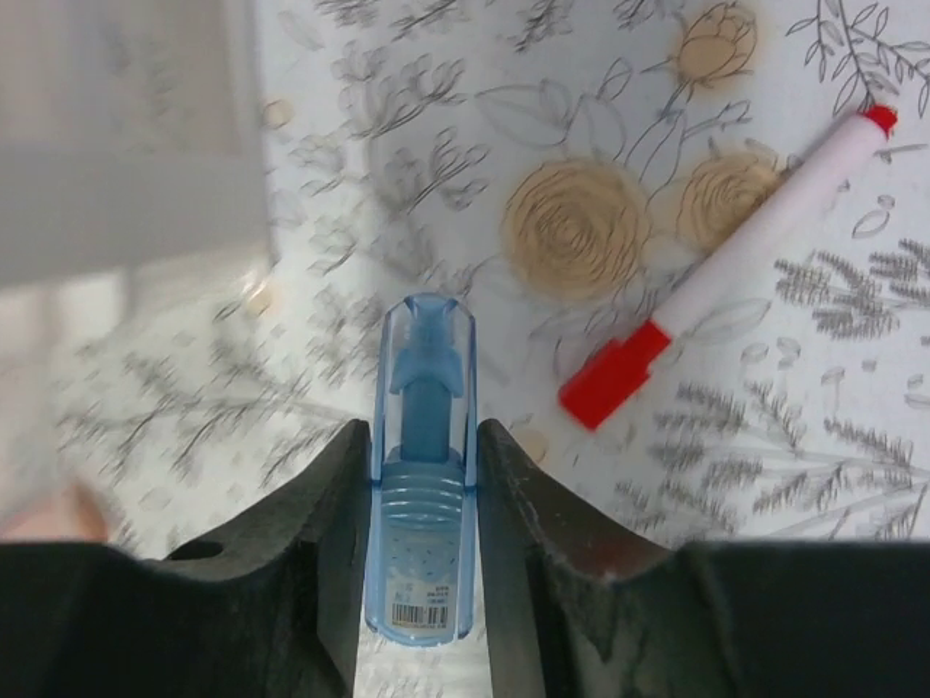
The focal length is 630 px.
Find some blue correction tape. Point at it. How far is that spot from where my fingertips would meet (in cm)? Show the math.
Where the fingertips would meet: at (424, 433), depth: about 14.9 cm
Blue correction tape: at (423, 454), depth: about 14.4 cm
Ahead = object depth - fingertip depth = 14.4 - 14.9 = -0.5 cm
Right of the fingertips: about 0.0 cm
Down from the fingertips: about 0.4 cm
Distance = sqrt(ahead^2 + right^2 + down^2) = sqrt((-0.5)^2 + 0.0^2 + 0.4^2) = 0.6 cm
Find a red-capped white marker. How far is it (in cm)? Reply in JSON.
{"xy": [612, 377], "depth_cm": 17.0}
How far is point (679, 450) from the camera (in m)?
0.18
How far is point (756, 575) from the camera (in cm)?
3.2
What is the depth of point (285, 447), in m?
0.20
